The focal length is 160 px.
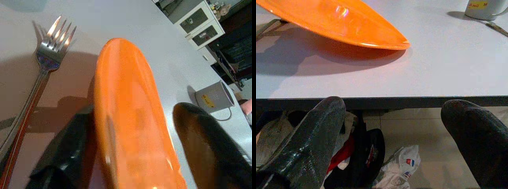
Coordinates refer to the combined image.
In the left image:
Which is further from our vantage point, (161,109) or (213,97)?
(213,97)

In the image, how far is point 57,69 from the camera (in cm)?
15.4

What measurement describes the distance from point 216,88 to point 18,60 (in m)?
0.449

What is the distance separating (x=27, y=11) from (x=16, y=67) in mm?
71

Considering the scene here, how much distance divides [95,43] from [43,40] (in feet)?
0.262

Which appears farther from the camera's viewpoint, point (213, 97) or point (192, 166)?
point (213, 97)

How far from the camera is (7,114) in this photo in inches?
4.34

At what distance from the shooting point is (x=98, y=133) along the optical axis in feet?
0.238

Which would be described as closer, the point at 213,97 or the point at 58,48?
the point at 58,48

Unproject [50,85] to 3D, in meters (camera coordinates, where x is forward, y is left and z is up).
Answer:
(0.144, 0.070, 0.008)

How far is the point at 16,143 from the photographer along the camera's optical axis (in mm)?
108

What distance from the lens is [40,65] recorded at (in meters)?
0.144

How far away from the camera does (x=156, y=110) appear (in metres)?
0.227

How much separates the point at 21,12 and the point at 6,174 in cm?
14.6

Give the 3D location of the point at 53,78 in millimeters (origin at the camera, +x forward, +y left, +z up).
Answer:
(149, 70, 15)

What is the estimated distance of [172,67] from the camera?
41.4 cm

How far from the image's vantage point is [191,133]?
0.080m
